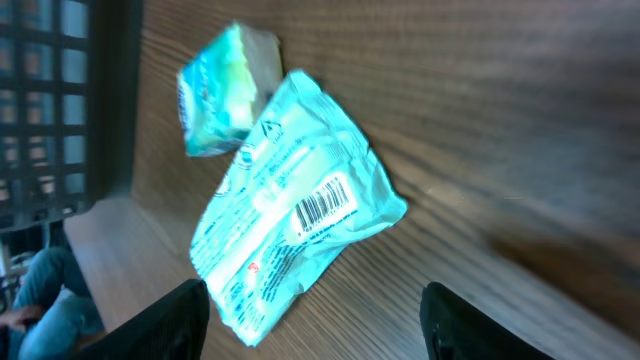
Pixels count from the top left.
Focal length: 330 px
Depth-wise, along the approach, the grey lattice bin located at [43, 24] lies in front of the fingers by 195 millimetres.
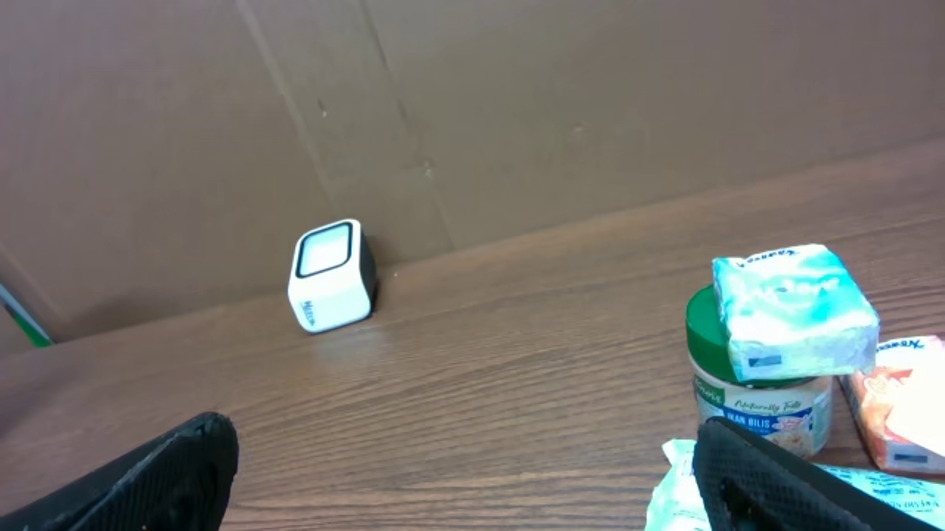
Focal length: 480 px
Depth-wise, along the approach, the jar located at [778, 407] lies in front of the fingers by 99 millimetres.
